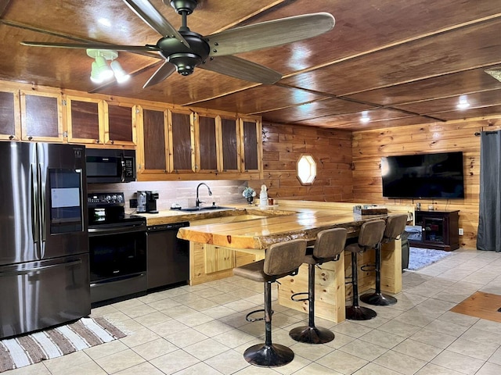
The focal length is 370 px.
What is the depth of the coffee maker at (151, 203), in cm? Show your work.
Endpoints: (152, 191), (151, 213)
True span ≈ 28.0 cm
Span in pixels = √((152 - 151)² + (213 - 191)²) = 22 px
Depth = focal length · true span / span in pixels = 370 · 28.0 / 22 = 470.9 cm
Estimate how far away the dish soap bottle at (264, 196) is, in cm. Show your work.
Endpoints: (263, 184), (263, 206)
True span ≈ 33.6 cm
Span in pixels = 206 - 184 = 22 px
Depth = focal length · true span / span in pixels = 370 · 33.6 / 22 = 565.1 cm
